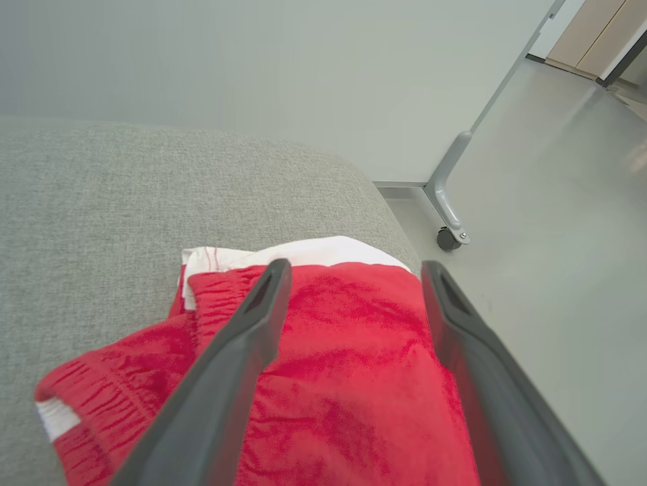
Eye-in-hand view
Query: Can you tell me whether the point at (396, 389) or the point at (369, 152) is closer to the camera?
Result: point at (396, 389)
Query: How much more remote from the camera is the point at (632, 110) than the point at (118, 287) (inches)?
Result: 101.7
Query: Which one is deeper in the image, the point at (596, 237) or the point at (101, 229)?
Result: point at (596, 237)
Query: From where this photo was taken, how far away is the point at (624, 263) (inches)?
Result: 44.9
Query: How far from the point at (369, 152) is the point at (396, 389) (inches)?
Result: 24.5
